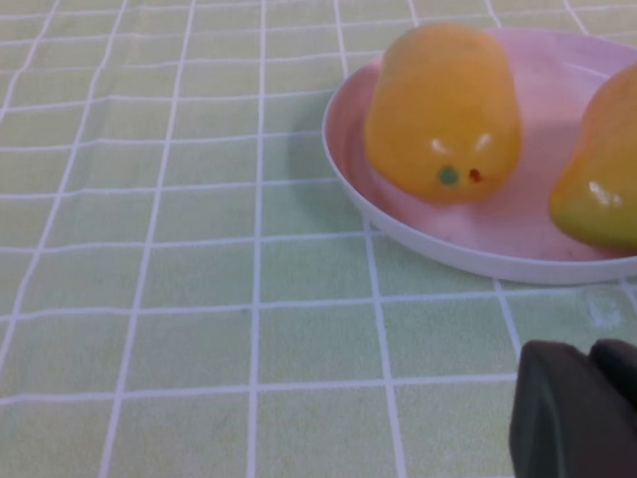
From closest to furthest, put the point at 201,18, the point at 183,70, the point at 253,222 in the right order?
the point at 253,222 → the point at 183,70 → the point at 201,18

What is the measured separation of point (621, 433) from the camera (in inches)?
3.32

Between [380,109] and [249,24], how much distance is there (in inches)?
7.34

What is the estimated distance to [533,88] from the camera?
40.4 centimetres

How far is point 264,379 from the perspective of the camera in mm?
270

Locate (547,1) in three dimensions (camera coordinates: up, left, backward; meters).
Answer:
(0.153, -0.147, -0.485)

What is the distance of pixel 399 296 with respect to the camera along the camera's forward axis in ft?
0.976

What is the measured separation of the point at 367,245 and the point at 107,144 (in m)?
0.157

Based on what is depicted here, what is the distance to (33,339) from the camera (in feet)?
0.947

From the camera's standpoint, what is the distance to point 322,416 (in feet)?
0.843

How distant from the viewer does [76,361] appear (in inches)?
11.00

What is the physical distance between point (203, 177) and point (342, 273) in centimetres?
9.7

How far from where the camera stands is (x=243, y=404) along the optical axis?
0.860 ft

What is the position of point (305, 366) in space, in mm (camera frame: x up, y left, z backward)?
(-47, 5, -273)

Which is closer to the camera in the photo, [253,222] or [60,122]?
[253,222]

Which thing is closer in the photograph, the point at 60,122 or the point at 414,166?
the point at 414,166

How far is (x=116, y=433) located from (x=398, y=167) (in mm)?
159

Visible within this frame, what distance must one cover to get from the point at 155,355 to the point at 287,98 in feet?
0.617

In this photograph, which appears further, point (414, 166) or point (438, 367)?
point (414, 166)

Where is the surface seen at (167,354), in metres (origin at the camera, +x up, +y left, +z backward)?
(-0.044, 0.058, -0.280)

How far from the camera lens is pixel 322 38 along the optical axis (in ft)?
1.523

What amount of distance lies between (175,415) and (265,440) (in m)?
0.035

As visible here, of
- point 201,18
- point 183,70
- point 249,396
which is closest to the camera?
point 249,396
